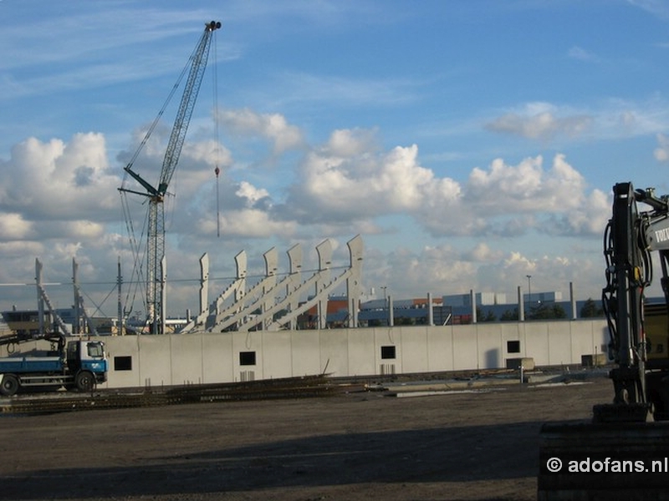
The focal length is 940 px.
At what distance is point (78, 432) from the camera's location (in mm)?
27203

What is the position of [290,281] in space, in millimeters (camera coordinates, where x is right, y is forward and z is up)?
(-3049, 65500, -2178)

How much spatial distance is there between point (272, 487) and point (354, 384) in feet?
91.8

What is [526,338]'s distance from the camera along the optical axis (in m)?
55.9

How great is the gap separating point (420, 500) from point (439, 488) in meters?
1.06

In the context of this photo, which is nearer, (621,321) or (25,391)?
(621,321)

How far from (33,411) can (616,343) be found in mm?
26966

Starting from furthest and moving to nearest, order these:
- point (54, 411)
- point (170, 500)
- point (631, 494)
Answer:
point (54, 411)
point (170, 500)
point (631, 494)

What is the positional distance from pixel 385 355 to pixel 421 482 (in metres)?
37.1

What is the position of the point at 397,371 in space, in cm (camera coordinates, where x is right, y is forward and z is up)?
(355, 5297, -679)

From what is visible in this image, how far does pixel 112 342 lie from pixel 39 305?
1326cm

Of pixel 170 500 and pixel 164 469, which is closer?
pixel 170 500

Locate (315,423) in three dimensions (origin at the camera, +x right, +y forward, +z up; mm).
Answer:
(-542, 27172, -4999)

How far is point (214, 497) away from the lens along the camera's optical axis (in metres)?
14.9

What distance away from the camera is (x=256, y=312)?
7844cm

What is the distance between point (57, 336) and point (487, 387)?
2112 centimetres

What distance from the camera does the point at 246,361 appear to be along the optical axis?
50.5 meters

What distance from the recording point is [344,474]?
1677 cm

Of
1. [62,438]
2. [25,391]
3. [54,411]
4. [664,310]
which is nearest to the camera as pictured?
[664,310]

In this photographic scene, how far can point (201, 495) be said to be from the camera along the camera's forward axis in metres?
15.1

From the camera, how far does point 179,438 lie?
24359mm

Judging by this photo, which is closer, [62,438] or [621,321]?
[621,321]

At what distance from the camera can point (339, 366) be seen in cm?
5184
